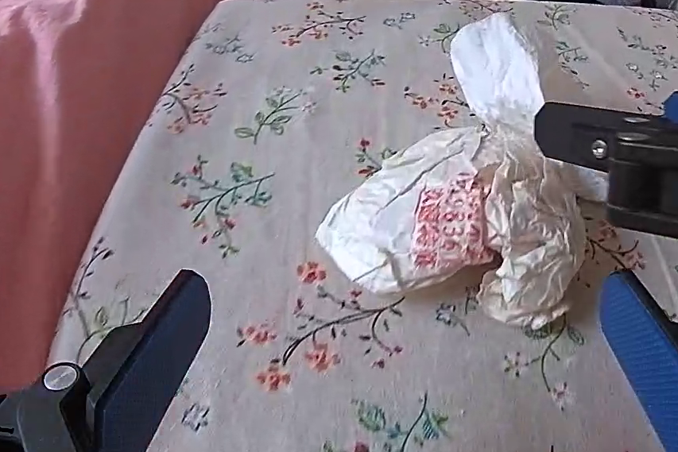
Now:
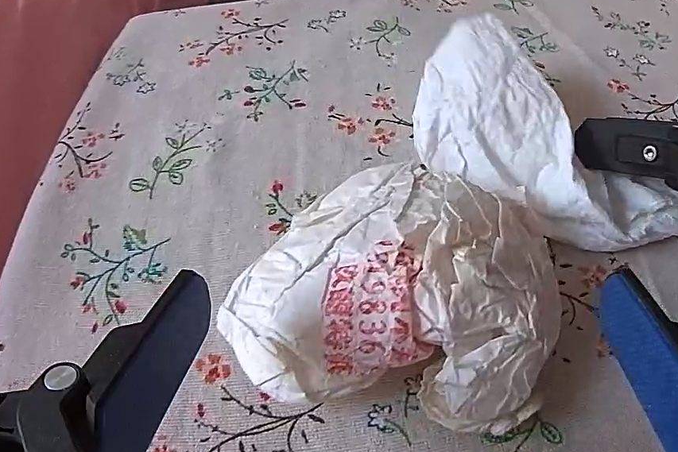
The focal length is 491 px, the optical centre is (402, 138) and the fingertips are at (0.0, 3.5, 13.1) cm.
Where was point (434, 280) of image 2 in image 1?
[500, 199]
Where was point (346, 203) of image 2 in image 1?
[427, 151]
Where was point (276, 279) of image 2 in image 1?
[372, 201]
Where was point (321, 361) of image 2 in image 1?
[411, 256]
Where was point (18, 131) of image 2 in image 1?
[122, 81]
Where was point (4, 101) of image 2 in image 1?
[112, 54]
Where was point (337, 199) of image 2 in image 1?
[419, 149]
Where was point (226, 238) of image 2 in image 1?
[322, 178]
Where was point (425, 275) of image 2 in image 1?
[493, 196]
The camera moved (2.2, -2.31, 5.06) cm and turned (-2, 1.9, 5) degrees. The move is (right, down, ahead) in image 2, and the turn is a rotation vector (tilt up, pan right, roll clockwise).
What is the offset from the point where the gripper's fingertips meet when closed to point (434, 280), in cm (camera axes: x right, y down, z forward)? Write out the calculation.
In image 1: (500, 199)
Lens distortion: small
Corrected for the turn = (500, 199) rotated by (2, -1.9, -5) degrees = (487, 173)
Disparity in y = 173 - 280 = -107 px
Pixels from centre = 173 - 138 = 35 px
Depth = (focal length × move down - pixels from centre × move ahead) / disparity = (491 × (-2.31) - 35 × 5.06) / (-107) = (-1134.21 - 177.1) / (-107) = -1311.31 / (-107) = 12.3 cm
Right of the camera = (x - centre x) × depth / focal length = (434 - 402) × 12.3 / 491 = 0.8 cm
Down from the camera = (y - centre y) × depth / focal length = (280 - 138) × 12.3 / 491 = 3.6 cm
Offset = (right, down, depth) - fingertips = (0.8, 3.6, 12.3) - (0.0, 3.5, 13.1) = (0.8, 0.1, -0.8) cm
Between the fingers? yes
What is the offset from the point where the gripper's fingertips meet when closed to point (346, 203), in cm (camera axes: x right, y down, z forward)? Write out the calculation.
In image 1: (427, 151)
Lens distortion: small
Corrected for the turn = (427, 151) rotated by (2, -1.9, -5) degrees = (411, 132)
Disparity in y = 132 - 203 = -71 px
Pixels from centre = 132 - 138 = -6 px
Depth = (focal length × move down - pixels from centre × move ahead) / disparity = (491 × (-2.31) - (-6) × 5.06) / (-71) = (-1134.21 - (-30.36)) / (-71) = -1103.85 / (-71) = 15.5 cm
Right of the camera = (x - centre x) × depth / focal length = (346 - 402) × 15.5 / 491 = -1.8 cm
Down from the camera = (y - centre y) × depth / focal length = (203 - 138) × 15.5 / 491 = 2.1 cm
Offset = (right, down, depth) - fingertips = (-1.8, 2.1, 15.5) - (0.0, 3.5, 13.1) = (-1.8, -1.4, 2.4) cm
Between the fingers? no
